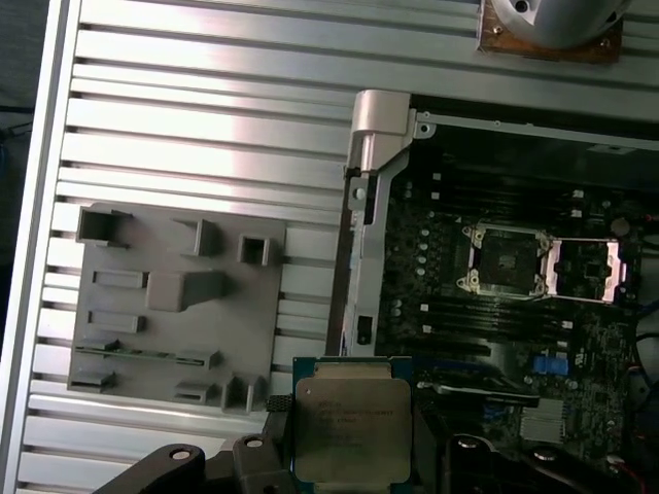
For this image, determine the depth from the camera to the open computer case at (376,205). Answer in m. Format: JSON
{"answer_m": 0.298}

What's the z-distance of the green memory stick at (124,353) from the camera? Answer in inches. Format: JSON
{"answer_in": 16.7}

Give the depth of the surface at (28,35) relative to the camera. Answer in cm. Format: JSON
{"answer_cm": 135.7}

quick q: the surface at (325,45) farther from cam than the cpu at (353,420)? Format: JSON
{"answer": true}

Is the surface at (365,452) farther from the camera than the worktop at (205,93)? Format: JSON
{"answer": false}

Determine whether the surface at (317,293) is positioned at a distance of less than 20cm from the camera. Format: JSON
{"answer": false}

